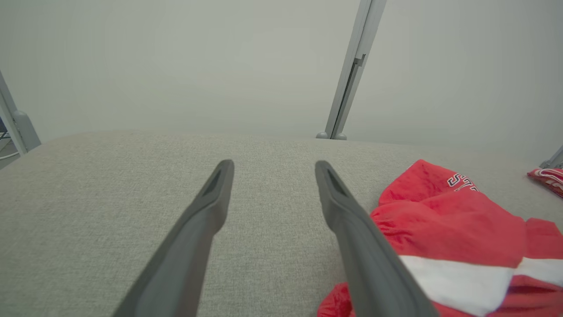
> the depth at the spot at pixel <59, 20>? Roughly is fine. Reply in plain English.
Its depth is about 52 centimetres.
> Farther one, the spot at pixel <265, 304> or the spot at pixel <381, 166>? Reply in plain English.
The spot at pixel <381, 166>, I'd say.
> Distance of the spot at pixel <136, 178> from the lens? Roughly is fine. Reply in plain English.
Somewhere near 28 centimetres.
> Please report the distance between the lens and the spot at pixel <73, 283>. Roughly is fine. Reply in plain English.
The spot at pixel <73, 283> sits about 16 centimetres away.
> Need to know the nearer one: the spot at pixel <403, 77> or the spot at pixel <137, 141>. Reply in plain English.
The nearer one is the spot at pixel <137, 141>.
> Straight-line distance, the spot at pixel <59, 20> to the spot at pixel <265, 304>? Roughly is fine. Reply in plain English.
80 centimetres or so.
